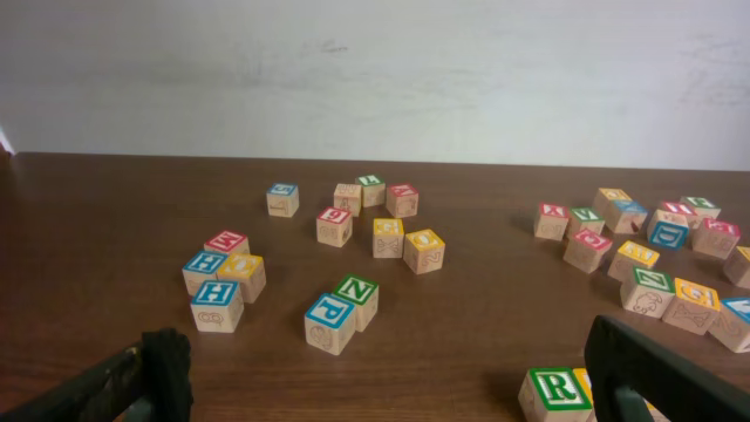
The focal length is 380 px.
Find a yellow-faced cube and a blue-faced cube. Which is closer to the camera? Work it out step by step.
Yellow-faced cube: pixel (423, 245), depth ≈ 37.6 cm
Blue-faced cube: pixel (217, 305), depth ≈ 29.5 cm
Depths: 29.5 < 37.6
Closer to the camera: blue-faced cube
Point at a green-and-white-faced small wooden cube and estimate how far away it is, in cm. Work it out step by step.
Position in the image: (358, 291)
Edge pixels: (340, 284), (374, 313)
Span in pixels = √((374 − 340)² + (313 − 284)²) = 45 px
Real span ≈ 3.8 cm
Depth = focal length × real span ÷ span in pixels = 380 × 3.8 ÷ 45 = 32.1 cm
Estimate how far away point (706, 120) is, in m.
0.607
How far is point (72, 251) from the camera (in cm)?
39.9
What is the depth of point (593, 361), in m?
0.087
